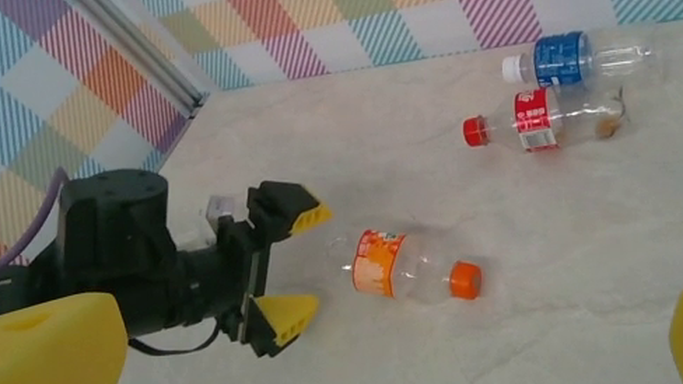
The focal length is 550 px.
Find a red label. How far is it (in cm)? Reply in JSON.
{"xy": [531, 103], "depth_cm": 52.8}
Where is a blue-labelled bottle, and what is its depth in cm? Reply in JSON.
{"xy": [606, 59], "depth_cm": 53.3}
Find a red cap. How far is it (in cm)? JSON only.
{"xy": [475, 126], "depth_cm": 56.8}
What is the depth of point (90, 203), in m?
0.368
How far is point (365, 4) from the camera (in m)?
0.747
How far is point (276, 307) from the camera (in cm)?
51.4
